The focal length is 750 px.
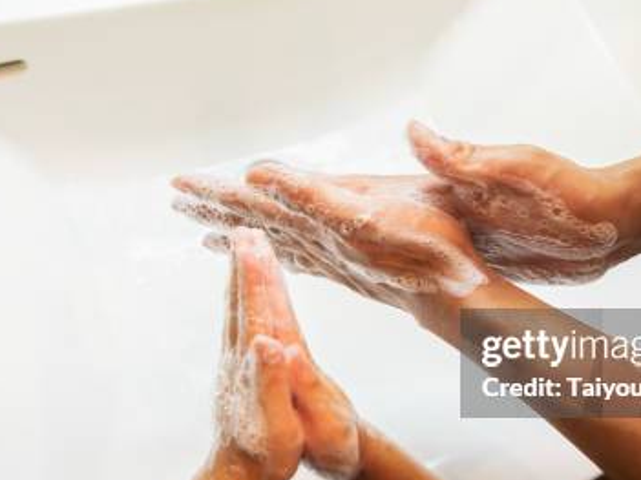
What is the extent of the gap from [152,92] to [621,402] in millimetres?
466

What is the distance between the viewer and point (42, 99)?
0.64 m

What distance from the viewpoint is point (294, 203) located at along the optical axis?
1.91 ft

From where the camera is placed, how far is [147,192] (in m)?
0.71

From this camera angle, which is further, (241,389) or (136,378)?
(136,378)

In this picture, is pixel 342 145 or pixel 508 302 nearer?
pixel 508 302

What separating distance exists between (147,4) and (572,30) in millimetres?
390

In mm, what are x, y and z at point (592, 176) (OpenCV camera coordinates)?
(210, -49, 570)

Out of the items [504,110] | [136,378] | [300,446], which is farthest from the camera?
[504,110]

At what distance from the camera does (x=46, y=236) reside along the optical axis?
646 millimetres

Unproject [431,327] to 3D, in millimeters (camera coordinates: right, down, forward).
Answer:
(91, 71, 606)

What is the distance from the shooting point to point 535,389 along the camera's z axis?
542 mm

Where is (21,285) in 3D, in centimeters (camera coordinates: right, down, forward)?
(-23, 4, 60)

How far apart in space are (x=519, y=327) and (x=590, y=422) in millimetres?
84

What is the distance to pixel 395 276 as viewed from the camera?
592mm

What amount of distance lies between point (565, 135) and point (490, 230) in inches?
6.6

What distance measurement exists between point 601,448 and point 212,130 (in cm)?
44

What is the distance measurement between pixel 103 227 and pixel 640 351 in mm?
464

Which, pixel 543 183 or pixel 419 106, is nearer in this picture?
pixel 543 183

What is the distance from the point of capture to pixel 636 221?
58cm

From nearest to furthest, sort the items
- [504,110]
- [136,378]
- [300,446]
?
[300,446]
[136,378]
[504,110]

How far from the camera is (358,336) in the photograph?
0.68m

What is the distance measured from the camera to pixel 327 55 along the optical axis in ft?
2.38
